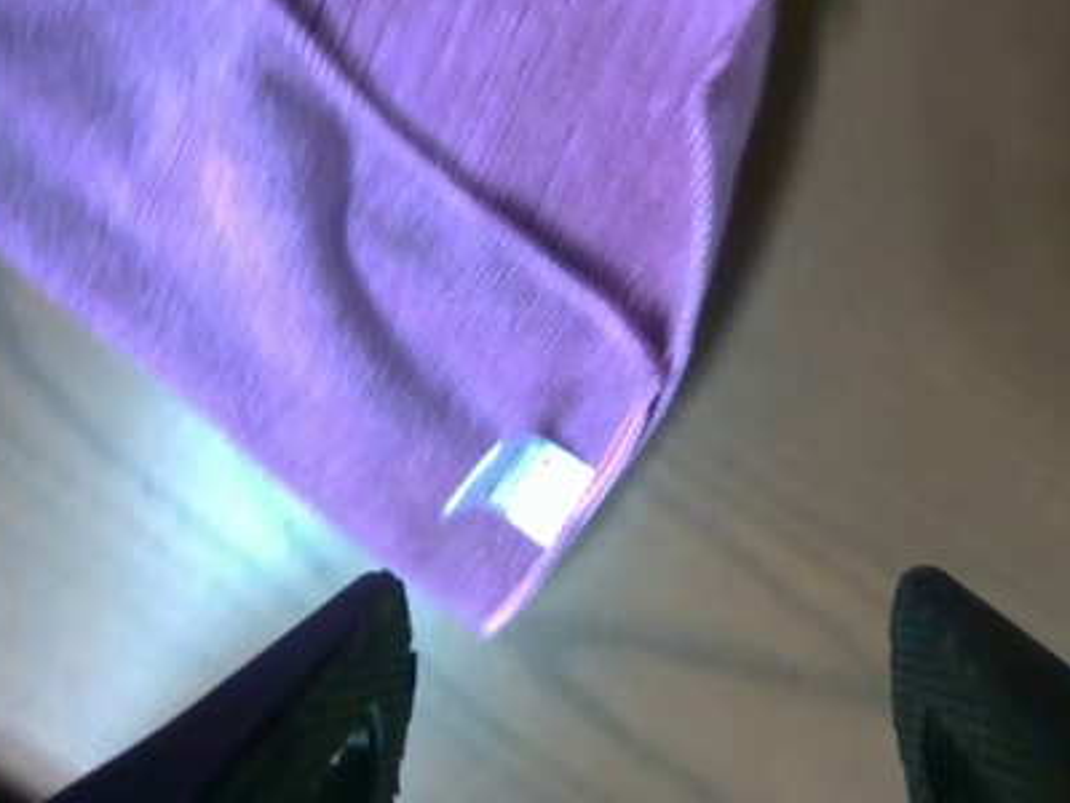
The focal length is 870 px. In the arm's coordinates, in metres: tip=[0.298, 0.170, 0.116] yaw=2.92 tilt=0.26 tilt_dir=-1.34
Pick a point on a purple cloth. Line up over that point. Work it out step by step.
Purple cloth: pixel (316, 89)
Where the gripper would land: (700, 357)
Error right in the picture: about -0.093 m
Error up in the picture: about 0.065 m
Picture right, in the arm's axes = (cos(yaw), sin(yaw)) = (cos(2.92), sin(2.92)) = (-0.976, 0.220)
Picture up, in the arm's axes = (-sin(yaw), cos(yaw)) = (-0.220, -0.976)
Move = error right * picture right + error up * picture up = -0.093 * (-0.976, 0.220) + 0.065 * (-0.220, -0.976) = (0.076, -0.084) m
Goal = tip + move = (0.298, 0.170) + (0.076, -0.084) = (0.374, 0.086) m
Length of the move = sqrt(0.076^2 + (-0.084)^2) = 0.113 m
Lined up to begin with (within 0.02 m)? 0.113 >= 0.02, so no
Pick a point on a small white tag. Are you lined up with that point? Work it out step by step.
Small white tag: pixel (530, 480)
Where the gripper would land: (700, 357)
Error right in the picture: about -0.041 m
Error up in the picture: about -0.031 m
Picture right, in the arm's axes = (cos(yaw), sin(yaw)) = (cos(2.92), sin(2.92)) = (-0.976, 0.220)
Picture up, in the arm's axes = (-sin(yaw), cos(yaw)) = (-0.220, -0.976)
Move = error right * picture right + error up * picture up = -0.041 * (-0.976, 0.220) + (-0.031) * (-0.220, -0.976) = (0.047, 0.021) m
Goal = tip + move = (0.298, 0.170) + (0.047, 0.021) = (0.345, 0.191) m
Length of the move = sqrt(0.047^2 + 0.021^2) = 0.051 m
Lined up (within 0.02 m)? 0.051 >= 0.02, so no
